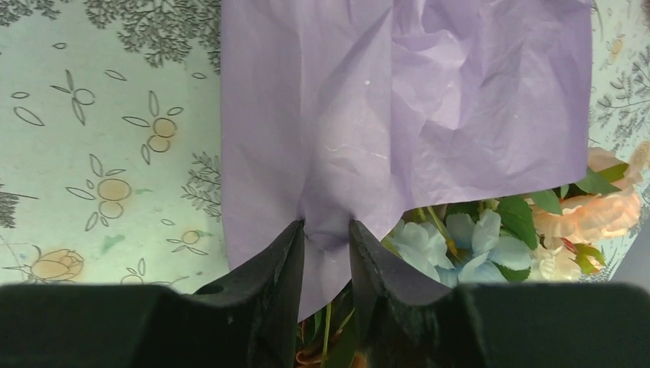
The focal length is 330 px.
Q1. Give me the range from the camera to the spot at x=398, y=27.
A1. Its depth is about 145 millimetres.

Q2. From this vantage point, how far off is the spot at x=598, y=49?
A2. It's roughly 266 millimetres from the lens.

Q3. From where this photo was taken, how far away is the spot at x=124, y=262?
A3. It's about 164 millimetres away.

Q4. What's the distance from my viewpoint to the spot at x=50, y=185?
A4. Around 140 millimetres.

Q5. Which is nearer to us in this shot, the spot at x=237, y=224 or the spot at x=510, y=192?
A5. The spot at x=237, y=224, I think.

